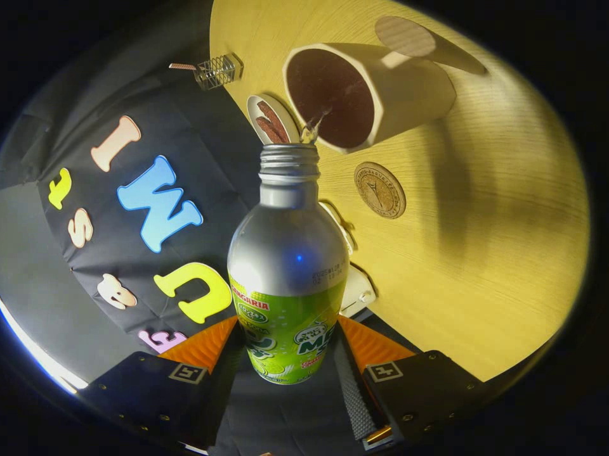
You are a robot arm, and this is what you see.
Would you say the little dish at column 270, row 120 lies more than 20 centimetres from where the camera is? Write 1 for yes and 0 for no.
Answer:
1
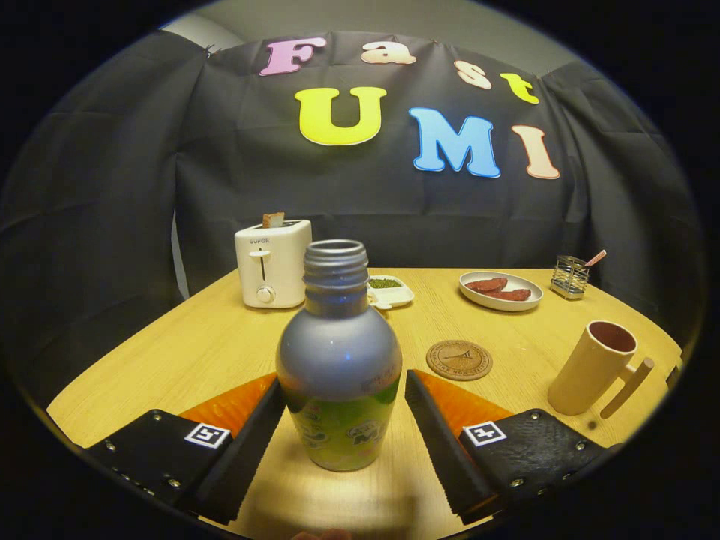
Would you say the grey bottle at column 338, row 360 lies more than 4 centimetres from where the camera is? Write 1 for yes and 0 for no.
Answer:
1
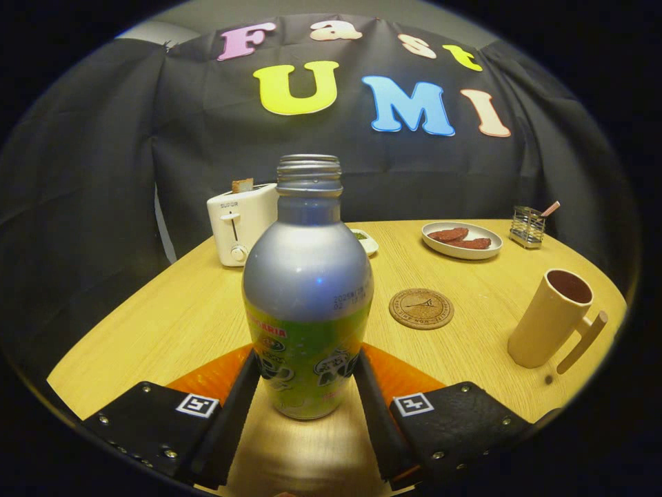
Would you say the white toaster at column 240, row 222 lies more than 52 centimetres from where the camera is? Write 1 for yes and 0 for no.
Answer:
0
